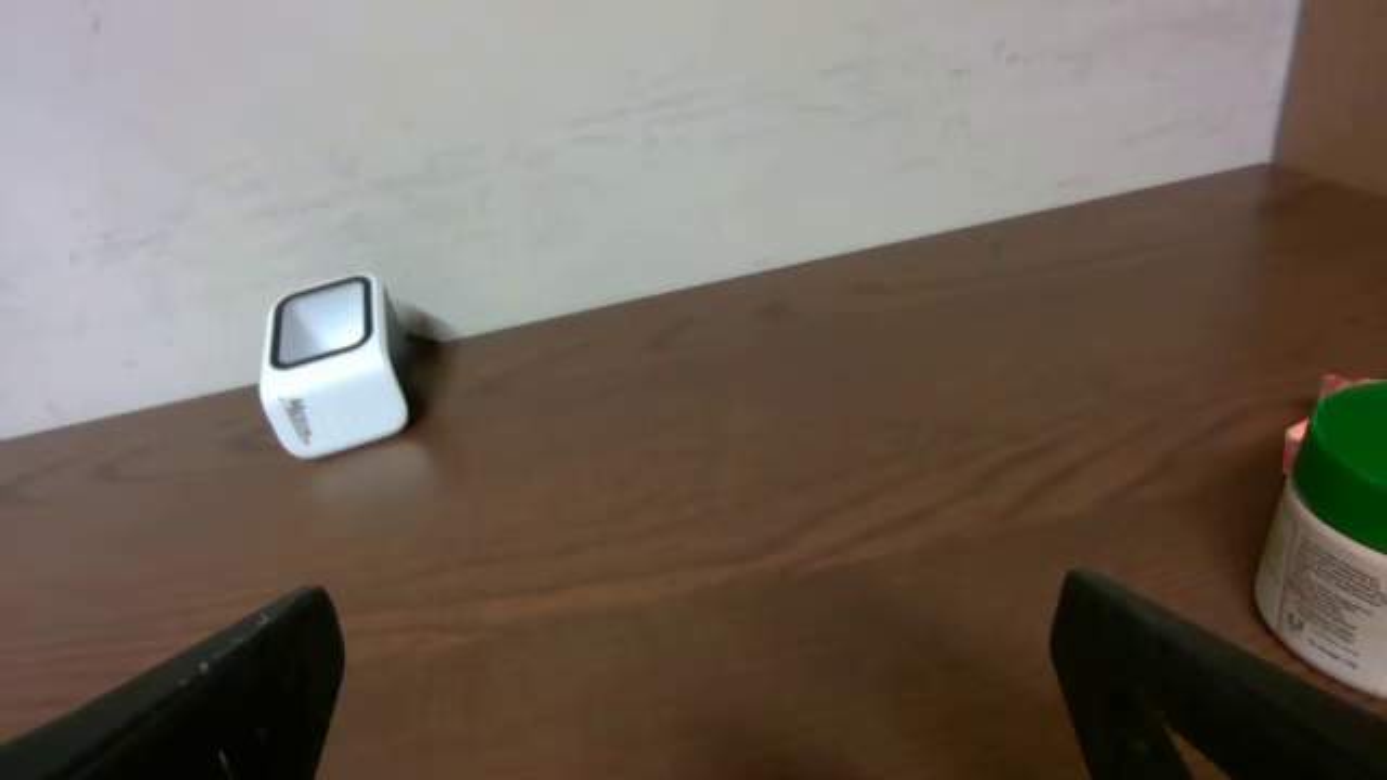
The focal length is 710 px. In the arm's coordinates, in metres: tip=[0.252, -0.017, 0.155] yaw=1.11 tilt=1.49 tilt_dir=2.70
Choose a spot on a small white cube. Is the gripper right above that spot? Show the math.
Small white cube: at (334, 401)
Spot straight below the gripper: below the image
Gap right in the image ≈ -0.270 m
Gap up in the image ≈ 0.341 m
Image right, in the arm's axes = (cos(yaw), sin(yaw)) = (cos(1.11), sin(1.11)) = (0.445, 0.896)
Image up, in the arm's axes = (-sin(yaw), cos(yaw)) = (-0.896, 0.445)
Move = gap right × image right + gap up × image up = -0.270 × (0.445, 0.896) + 0.341 × (-0.896, 0.445) = (-0.426, -0.090) m
New position = tip + move = (0.252, -0.017) + (-0.426, -0.090) = (-0.174, -0.107) m
Length of the move = √((-0.426)² + (-0.090)²) = 0.435 m
Lined up (within 0.02 m)? 0.435 ≥ 0.02, so no
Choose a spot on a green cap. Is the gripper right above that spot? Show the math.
Green cap: at (1340, 462)
Spot straight below the gripper: below the image
Gap right in the image ≈ 0.185 m
Gap up in the image ≈ 0.110 m
Image right, in the arm's axes = (cos(yaw), sin(yaw)) = (cos(1.11), sin(1.11)) = (0.445, 0.896)
Image up, in the arm's axes = (-sin(yaw), cos(yaw)) = (-0.896, 0.445)
Move = gap right × image right + gap up × image up = 0.185 × (0.445, 0.896) + 0.110 × (-0.896, 0.445) = (-0.016, 0.215) m
New position = tip + move = (0.252, -0.017) + (-0.016, 0.215) = (0.236, 0.198) m
Length of the move = √((-0.016)² + 0.215²) = 0.216 m
Lined up (within 0.02 m)? 0.216 ≥ 0.02, so no
